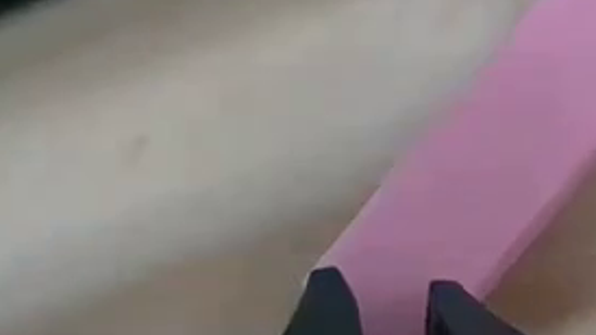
Give me the range from the camera to the pink block at <512, 162>. (in inches)
Answer:
~4.1 in
Give me the range from the camera to the point at <264, 155>. (in inches)
Answer:
~4.9 in
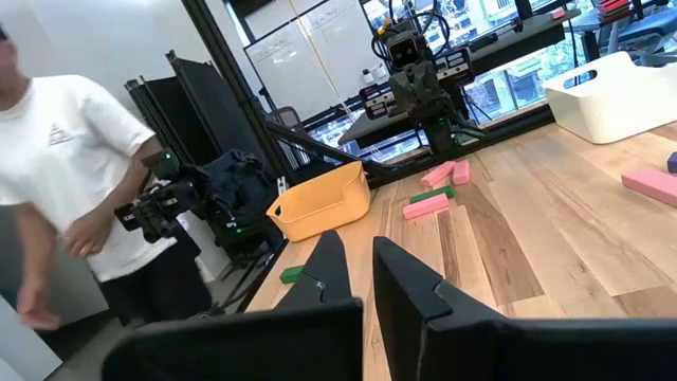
Give me the range from the camera to the white T-shirt at <74, 170>. (in inches)
Answer:
~39.5 in
Give me the range from the camera to the point at <643, 38>. (in inches)
Answer:
~77.1 in
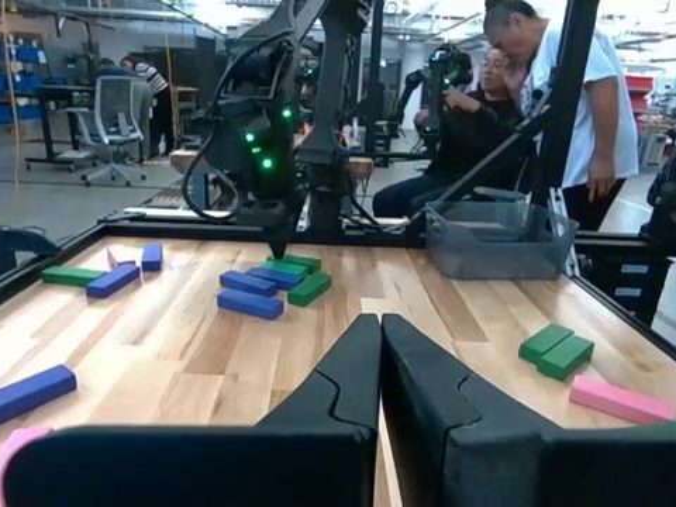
Give me the range from the camera to the point at <244, 440>. (in inches)
Answer:
~1.3 in
Give me the range from the camera to the point at <421, 327>. (in inches)
Answer:
~20.1 in
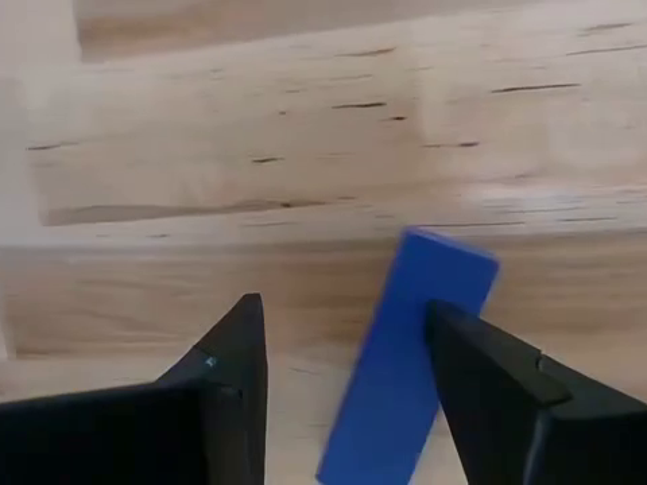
Give me the range from the camera to the small flat purple-blue rectangular block at <410, 353>. (in inches)
Answer:
~4.4 in
Give me the range from the camera to the point at <96, 59>. (in inches)
Answer:
~5.0 in
